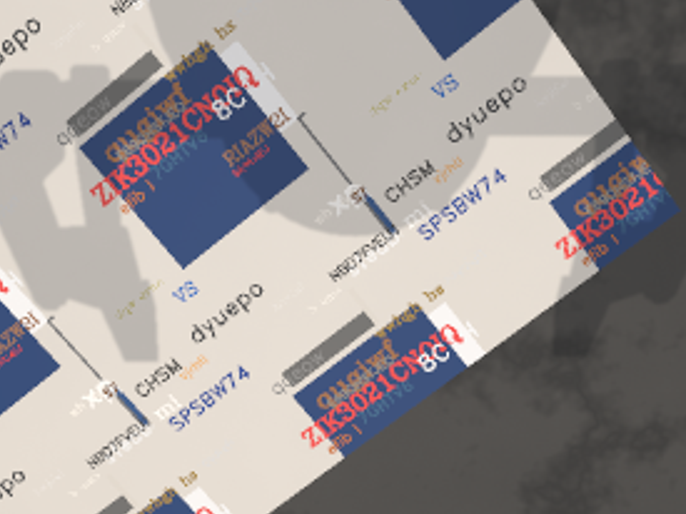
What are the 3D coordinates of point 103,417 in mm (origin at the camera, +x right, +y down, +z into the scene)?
(-69, 46, 232)

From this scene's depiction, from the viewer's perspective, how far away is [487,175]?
218mm

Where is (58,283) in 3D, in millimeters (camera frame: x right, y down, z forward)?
(-79, 7, 224)

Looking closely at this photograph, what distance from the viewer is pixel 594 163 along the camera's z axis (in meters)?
0.217

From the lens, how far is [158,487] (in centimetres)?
23.7

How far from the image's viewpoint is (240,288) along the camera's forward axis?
0.736 ft

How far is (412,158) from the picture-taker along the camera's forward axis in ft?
0.711

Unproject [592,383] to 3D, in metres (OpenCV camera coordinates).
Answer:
(0.072, 0.036, 0.230)

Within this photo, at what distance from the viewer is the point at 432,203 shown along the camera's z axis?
21.9 centimetres

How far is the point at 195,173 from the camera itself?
21.8 cm

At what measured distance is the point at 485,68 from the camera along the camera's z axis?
212mm

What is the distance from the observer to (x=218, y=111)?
0.214m
